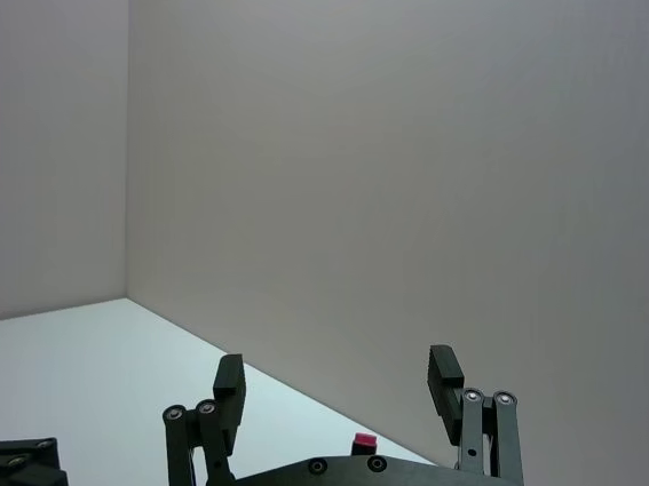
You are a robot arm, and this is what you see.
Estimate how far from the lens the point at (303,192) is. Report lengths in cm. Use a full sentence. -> Relative to the camera, the point at (303,192) sits at a depth of 53.7 centimetres.
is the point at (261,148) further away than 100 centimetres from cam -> no
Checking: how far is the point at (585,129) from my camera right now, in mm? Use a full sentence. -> The range from the camera to the point at (585,129) is 345 millimetres.
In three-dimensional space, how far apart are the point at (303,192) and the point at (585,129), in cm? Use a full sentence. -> The actual distance between the point at (303,192) and the point at (585,129) is close to 29.9 centimetres.
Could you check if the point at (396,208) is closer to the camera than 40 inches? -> yes
